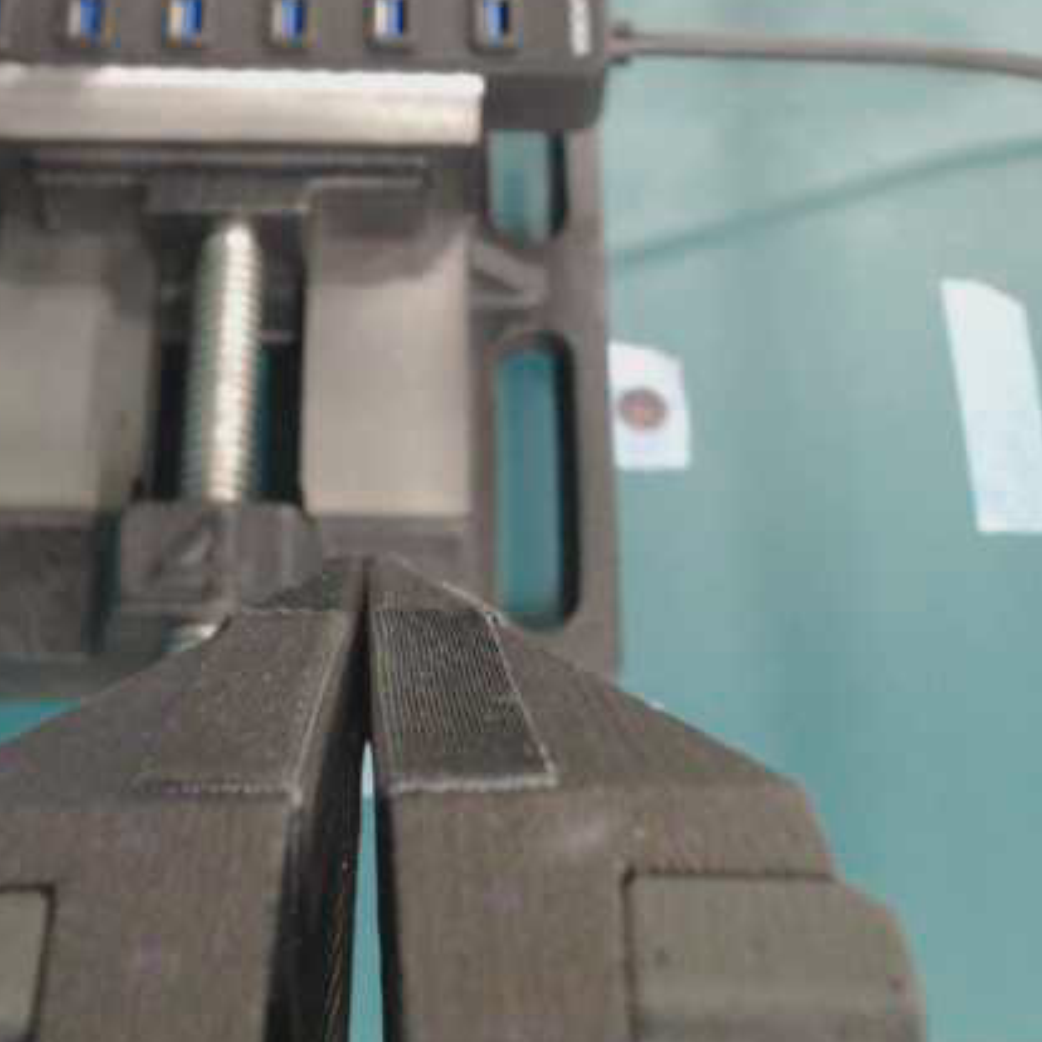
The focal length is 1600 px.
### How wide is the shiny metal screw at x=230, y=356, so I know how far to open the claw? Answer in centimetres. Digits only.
1.3

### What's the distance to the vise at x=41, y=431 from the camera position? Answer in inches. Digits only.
12.0

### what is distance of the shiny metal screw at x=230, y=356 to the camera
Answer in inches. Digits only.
11.9

